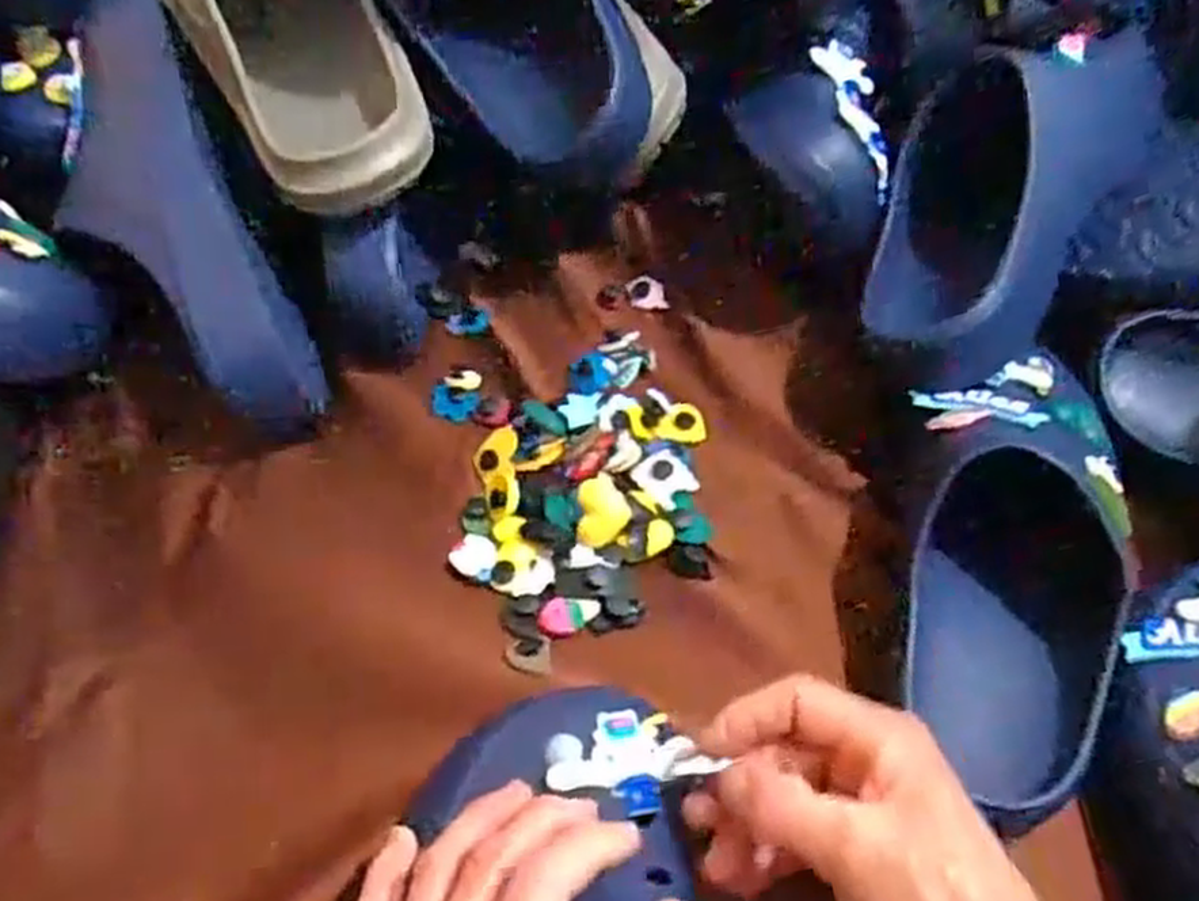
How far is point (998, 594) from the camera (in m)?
0.468
